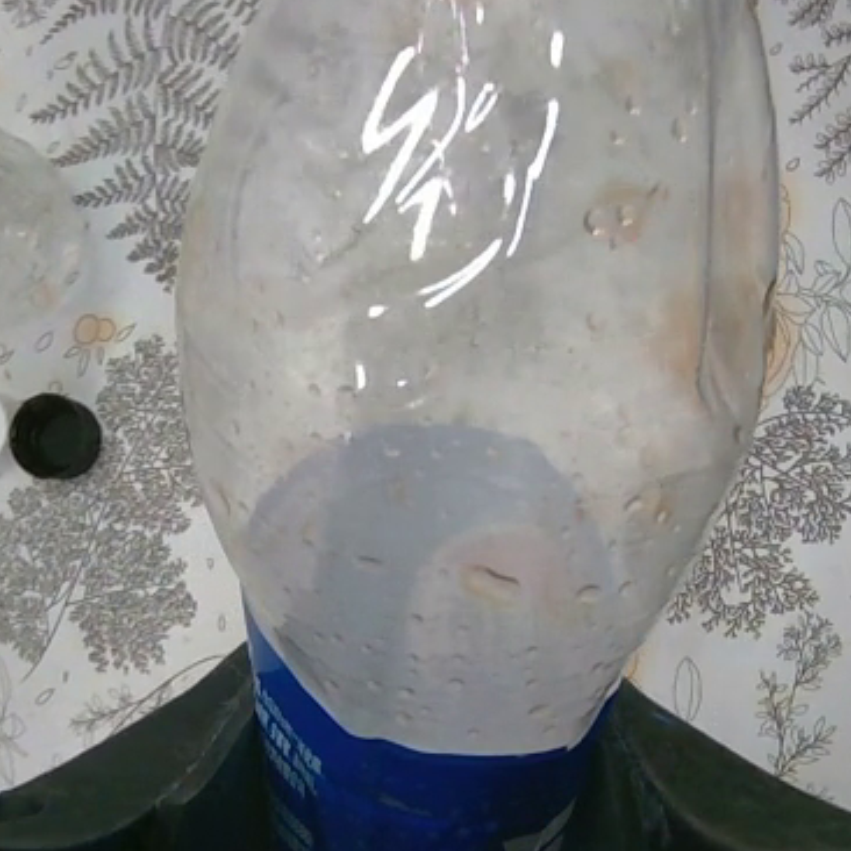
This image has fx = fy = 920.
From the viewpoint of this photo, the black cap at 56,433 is 330 mm away.
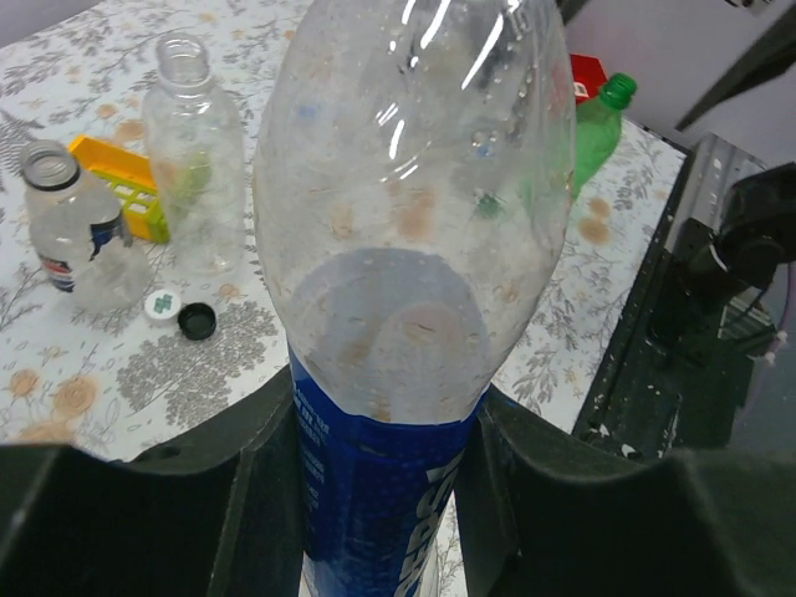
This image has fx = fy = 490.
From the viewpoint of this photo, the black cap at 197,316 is 409 mm away.
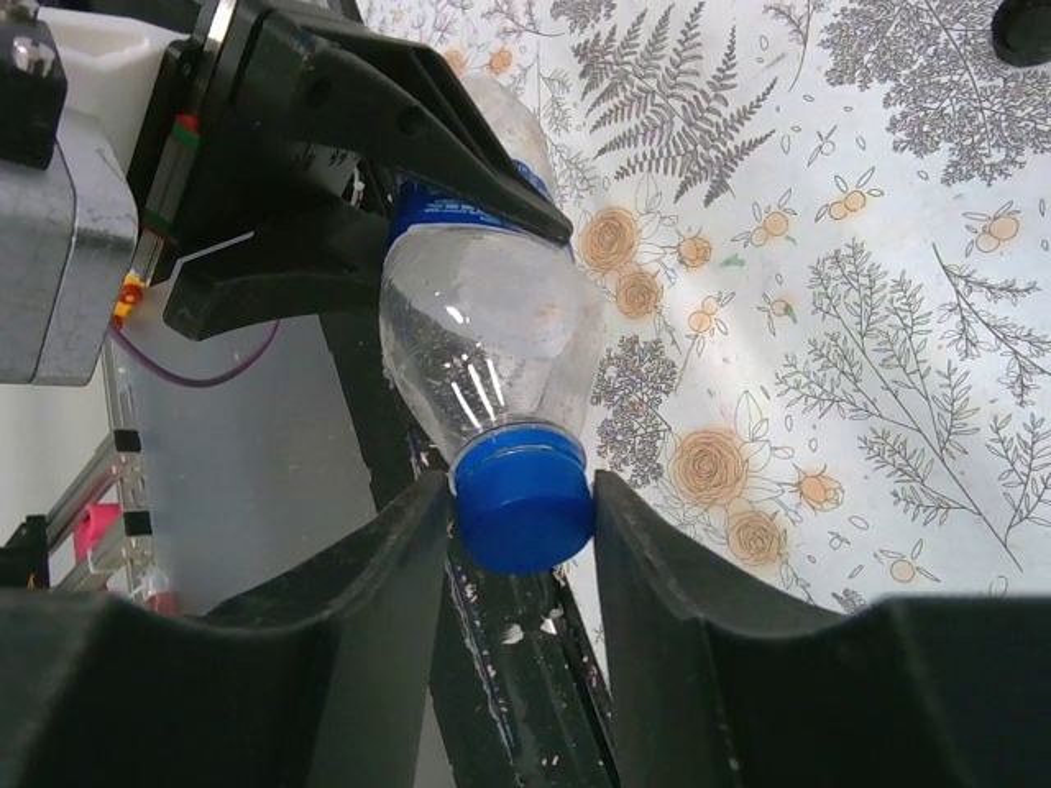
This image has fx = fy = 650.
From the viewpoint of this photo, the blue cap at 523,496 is 130 mm away.
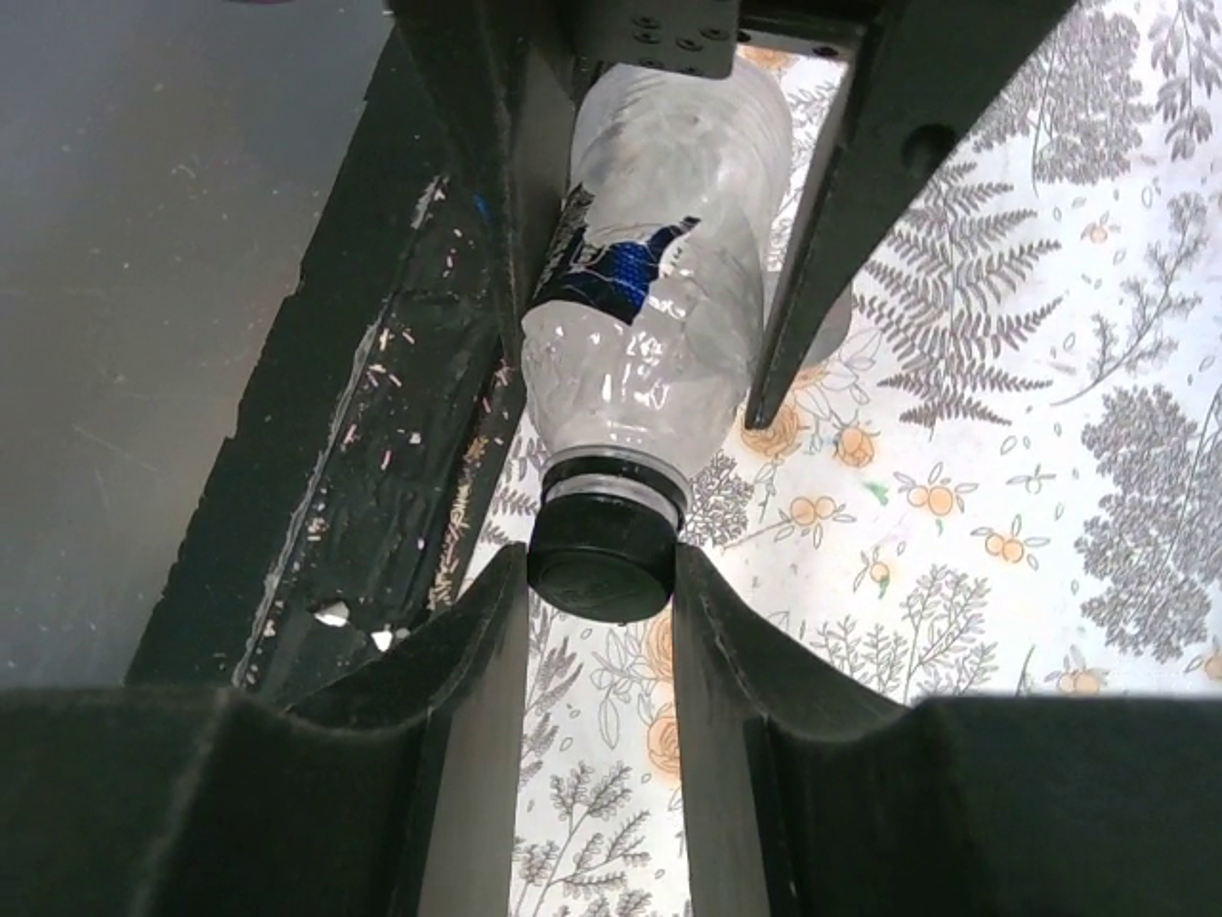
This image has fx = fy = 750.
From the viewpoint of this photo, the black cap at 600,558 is 137 mm away.
